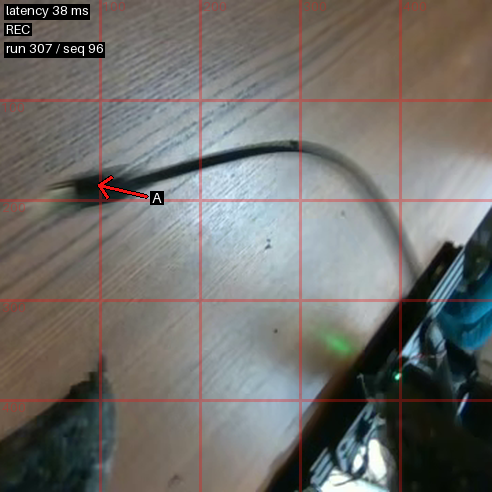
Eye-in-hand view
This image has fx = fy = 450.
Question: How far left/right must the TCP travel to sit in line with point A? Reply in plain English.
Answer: Looks like 6 centimetres left.

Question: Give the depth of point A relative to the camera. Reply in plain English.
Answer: Roughly 18 centimetres from the viewpoint.

